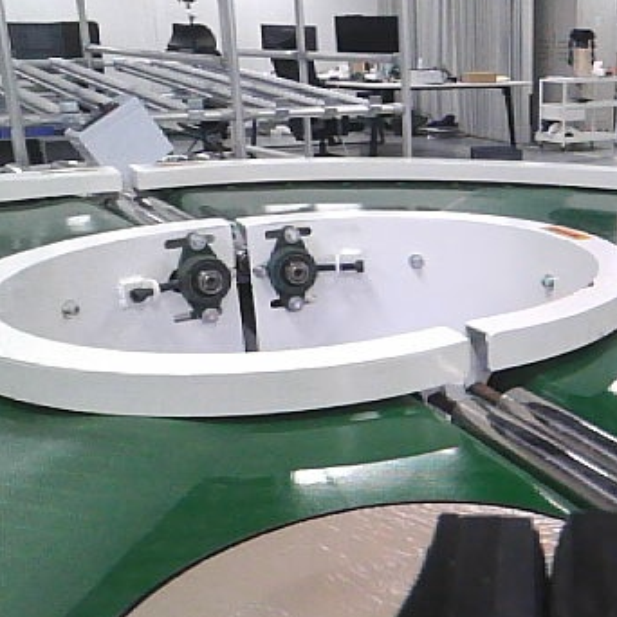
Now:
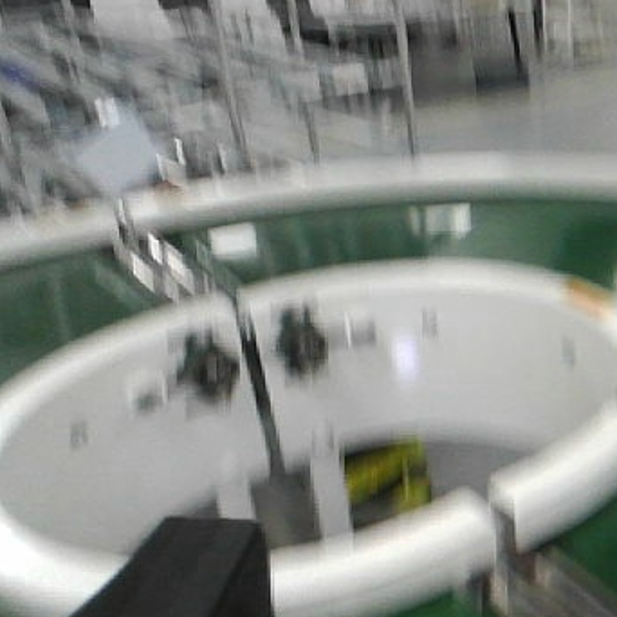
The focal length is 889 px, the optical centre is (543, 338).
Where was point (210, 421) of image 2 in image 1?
[196, 325]
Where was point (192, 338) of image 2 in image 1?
[190, 239]
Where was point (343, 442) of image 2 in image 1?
hidden
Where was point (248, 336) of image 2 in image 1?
[241, 252]
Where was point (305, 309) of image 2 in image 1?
[298, 231]
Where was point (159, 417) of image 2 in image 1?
[148, 312]
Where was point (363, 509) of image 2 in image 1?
hidden
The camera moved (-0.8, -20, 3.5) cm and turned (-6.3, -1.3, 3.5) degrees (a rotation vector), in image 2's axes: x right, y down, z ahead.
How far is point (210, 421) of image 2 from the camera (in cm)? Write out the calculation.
Match in image 1: (196, 325)
Lens distortion: small
Corrected for the turn = (196, 325) rotated by (6.3, 1.3, -3.5) degrees = (214, 248)
Parallax in y = 248 − 421 = -173 px
Pixels from centre = 248 − 338 = -90 px
Depth = (focal length × move down − pixels from centre × move ahead) / parallax = (889 × (-20) − (-90) × 3.5) / (-173) = (-17780 − (-315)) / (-173) = -17465 / (-173) = 101.0 cm
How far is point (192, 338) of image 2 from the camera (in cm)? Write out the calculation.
Match in image 1: (190, 239)
Lens distortion: small
Corrected for the turn = (190, 239) rotated by (6.3, 1.3, -3.5) degrees = (199, 161)
Parallax in y = 161 − 338 = -177 px
Pixels from centre = 161 − 338 = -177 px
Depth = (focal length × move down − pixels from centre × move ahead) / parallax = (889 × (-20) − (-177) × 3.5) / (-177) = (-17780 − (-619.5)) / (-177) = -17160.5 / (-177) = 97.0 cm
